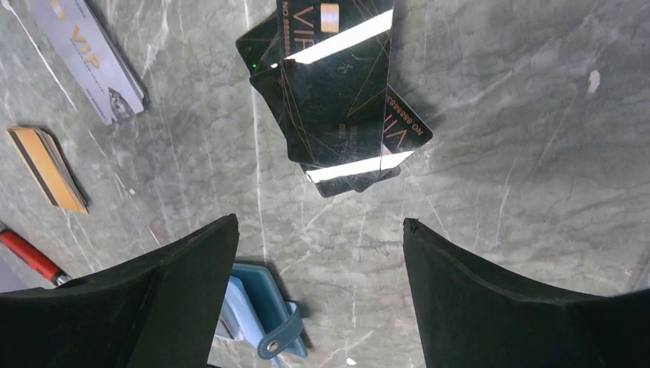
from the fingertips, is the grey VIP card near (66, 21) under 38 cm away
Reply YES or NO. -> YES
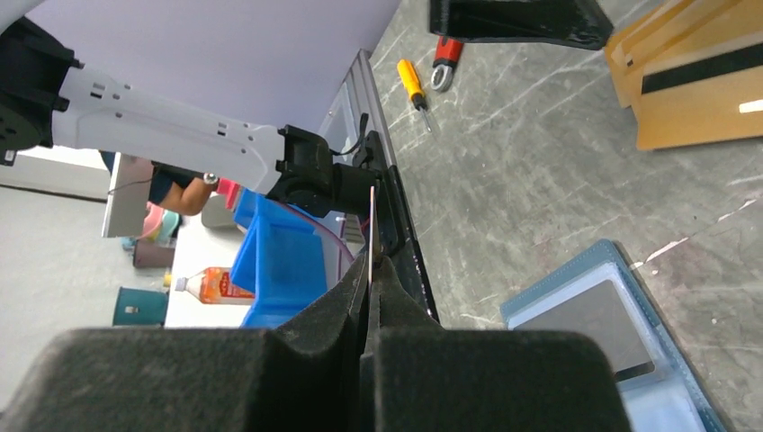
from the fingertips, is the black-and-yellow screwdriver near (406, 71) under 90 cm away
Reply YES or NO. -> YES
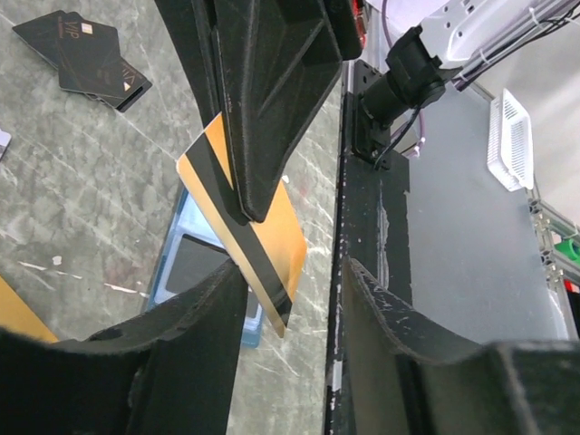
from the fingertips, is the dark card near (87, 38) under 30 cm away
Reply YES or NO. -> NO
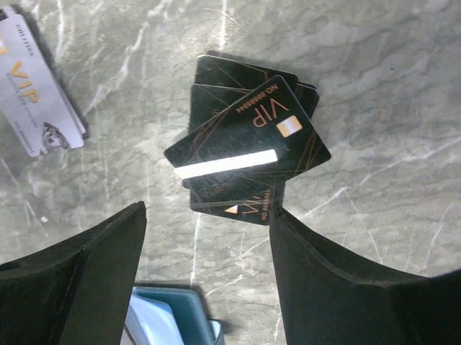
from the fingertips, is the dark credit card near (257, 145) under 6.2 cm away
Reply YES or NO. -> YES
